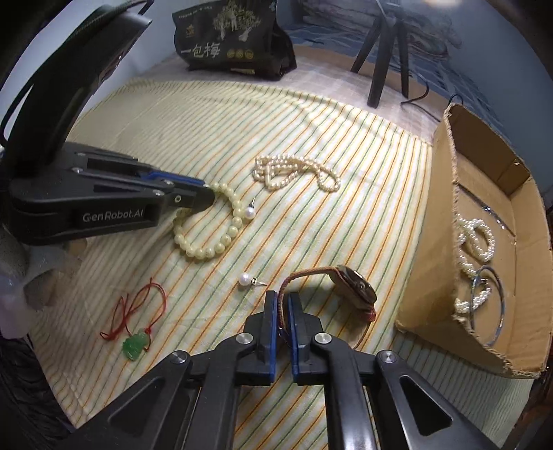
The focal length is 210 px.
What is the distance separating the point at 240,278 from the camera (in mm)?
134

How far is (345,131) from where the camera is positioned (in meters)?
0.193

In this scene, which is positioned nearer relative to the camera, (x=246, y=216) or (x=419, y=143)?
(x=246, y=216)

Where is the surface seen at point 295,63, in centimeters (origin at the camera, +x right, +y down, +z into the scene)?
(3.0, -29.5, 26.2)

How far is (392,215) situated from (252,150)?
0.136m

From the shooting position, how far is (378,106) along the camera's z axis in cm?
23.1

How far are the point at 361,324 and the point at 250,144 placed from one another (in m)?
0.180

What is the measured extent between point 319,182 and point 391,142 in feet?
0.357

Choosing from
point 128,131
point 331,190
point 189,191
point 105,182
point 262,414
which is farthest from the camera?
point 128,131

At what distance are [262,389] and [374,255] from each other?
119mm

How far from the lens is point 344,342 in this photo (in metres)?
0.076

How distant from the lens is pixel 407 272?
0.445 ft

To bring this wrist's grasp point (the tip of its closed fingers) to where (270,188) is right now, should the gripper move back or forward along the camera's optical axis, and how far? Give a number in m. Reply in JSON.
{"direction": "forward", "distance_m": 0.037}

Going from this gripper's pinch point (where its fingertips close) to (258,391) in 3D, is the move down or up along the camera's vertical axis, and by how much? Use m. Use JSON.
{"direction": "down", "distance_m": 0.058}

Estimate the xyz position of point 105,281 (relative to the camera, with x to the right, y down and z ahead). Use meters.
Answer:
(-0.151, 0.036, 0.139)

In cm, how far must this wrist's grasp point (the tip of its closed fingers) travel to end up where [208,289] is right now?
4.9

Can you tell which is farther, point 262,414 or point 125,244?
point 125,244

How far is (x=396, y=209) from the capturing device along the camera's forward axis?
6.16 inches

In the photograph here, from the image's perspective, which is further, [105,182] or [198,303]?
[198,303]

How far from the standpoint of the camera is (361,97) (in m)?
0.237

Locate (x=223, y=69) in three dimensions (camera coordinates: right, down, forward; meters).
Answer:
(-0.092, -0.291, 0.266)

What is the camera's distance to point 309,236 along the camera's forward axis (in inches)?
5.88

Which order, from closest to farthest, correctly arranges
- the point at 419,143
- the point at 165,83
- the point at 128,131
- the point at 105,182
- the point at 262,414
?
the point at 105,182
the point at 262,414
the point at 419,143
the point at 128,131
the point at 165,83

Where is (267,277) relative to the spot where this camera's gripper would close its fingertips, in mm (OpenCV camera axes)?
(-8, -12, 10)

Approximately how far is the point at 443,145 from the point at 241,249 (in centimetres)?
19.1

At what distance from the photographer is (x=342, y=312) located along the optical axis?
0.128 m

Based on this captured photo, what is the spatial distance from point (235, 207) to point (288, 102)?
156 millimetres
